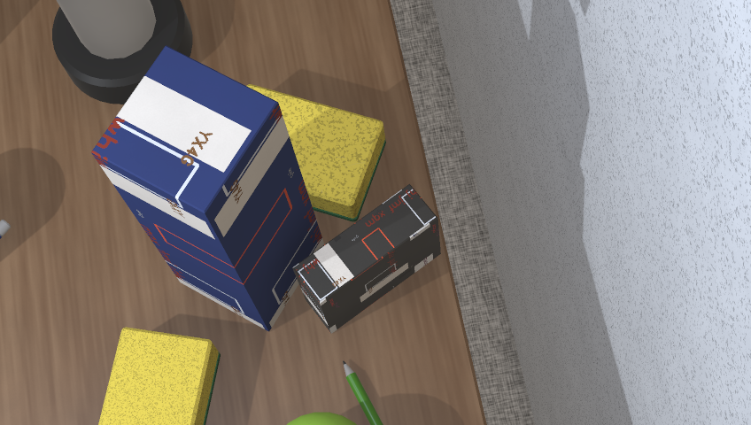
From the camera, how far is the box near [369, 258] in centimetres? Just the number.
80.0
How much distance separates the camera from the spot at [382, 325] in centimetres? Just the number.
85.6
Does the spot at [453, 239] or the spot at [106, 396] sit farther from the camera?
spot at [453, 239]
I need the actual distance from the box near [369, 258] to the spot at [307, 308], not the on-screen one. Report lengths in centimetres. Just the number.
8.4
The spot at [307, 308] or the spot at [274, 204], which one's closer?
spot at [274, 204]
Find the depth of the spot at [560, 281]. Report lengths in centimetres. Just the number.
112.7
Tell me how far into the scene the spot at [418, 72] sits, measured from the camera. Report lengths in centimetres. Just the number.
184.5
